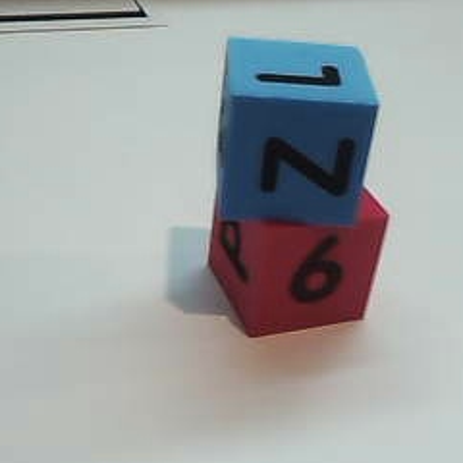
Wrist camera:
Viewed upside down, would the red block seen at (288, 274) look lower in the photo than the blue block seen at (301, 103)?
a) no b) yes
Answer: a)
If the photo were read like a map with north at the top, which of the blue block seen at (301, 103) or the red block seen at (288, 274) would be further north?
a) the blue block b) the red block
Answer: a)
